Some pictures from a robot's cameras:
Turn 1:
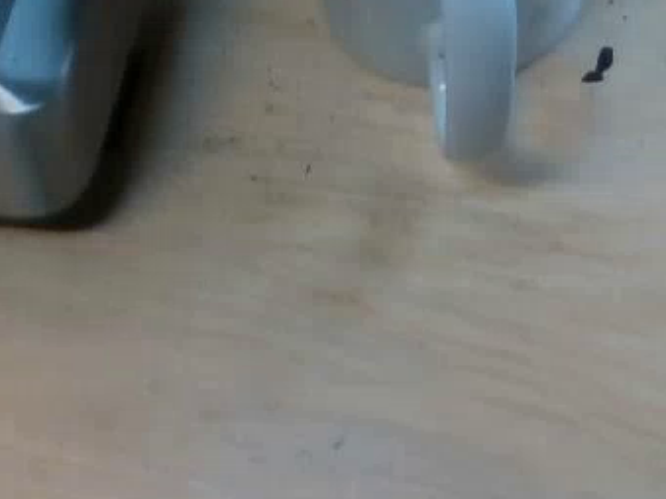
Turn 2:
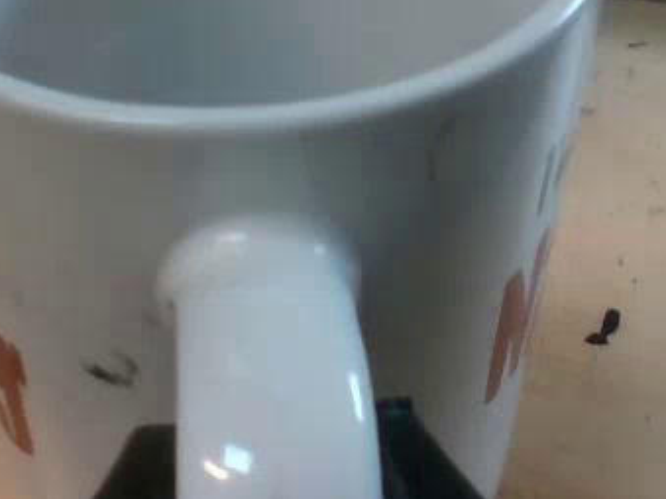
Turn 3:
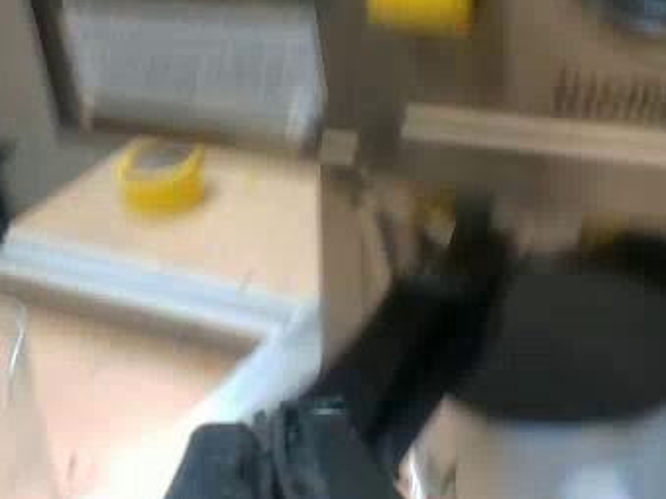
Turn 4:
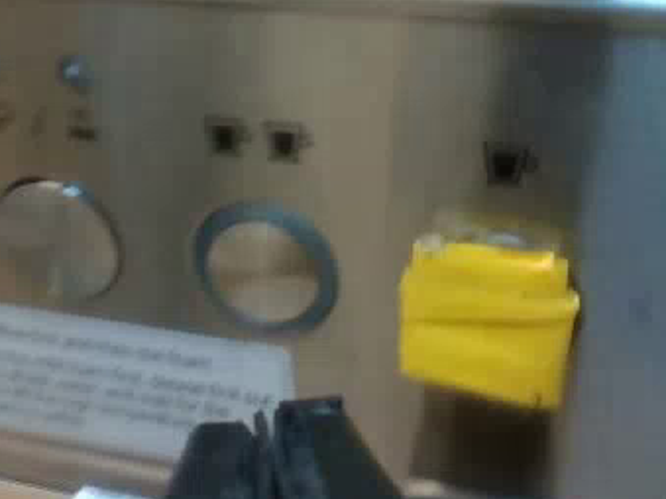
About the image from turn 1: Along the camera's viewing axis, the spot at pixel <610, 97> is 344 mm out.
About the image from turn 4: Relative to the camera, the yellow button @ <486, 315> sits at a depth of 149 mm.
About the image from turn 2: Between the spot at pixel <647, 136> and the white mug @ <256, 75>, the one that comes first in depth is the white mug @ <256, 75>.
